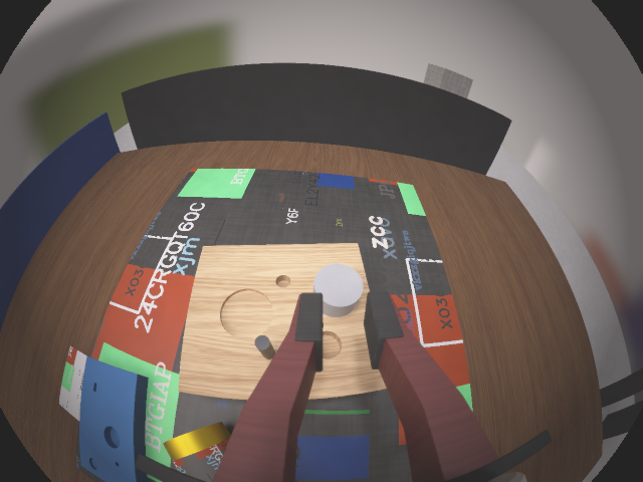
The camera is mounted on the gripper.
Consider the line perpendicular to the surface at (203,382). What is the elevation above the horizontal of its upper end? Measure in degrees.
Roughly 90 deg
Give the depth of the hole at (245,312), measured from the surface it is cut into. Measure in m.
Roughly 0.004 metres
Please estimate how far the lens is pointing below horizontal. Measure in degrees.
Roughly 49 deg
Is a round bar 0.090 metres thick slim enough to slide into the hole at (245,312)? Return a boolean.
False
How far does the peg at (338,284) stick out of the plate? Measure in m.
Roughly 0.021 metres
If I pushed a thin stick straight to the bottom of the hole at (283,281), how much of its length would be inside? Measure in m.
Roughly 0.009 metres
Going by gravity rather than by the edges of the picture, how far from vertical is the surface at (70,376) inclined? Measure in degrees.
Roughly 90 deg
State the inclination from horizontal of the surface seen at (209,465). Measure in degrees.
Roughly 22 deg
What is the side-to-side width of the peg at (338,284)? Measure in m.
Roughly 0.037 metres
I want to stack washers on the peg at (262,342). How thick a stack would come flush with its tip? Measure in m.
Roughly 0.031 metres
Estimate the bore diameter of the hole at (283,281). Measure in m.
Roughly 0.013 metres
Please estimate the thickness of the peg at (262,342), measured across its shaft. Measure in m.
Roughly 0.009 metres
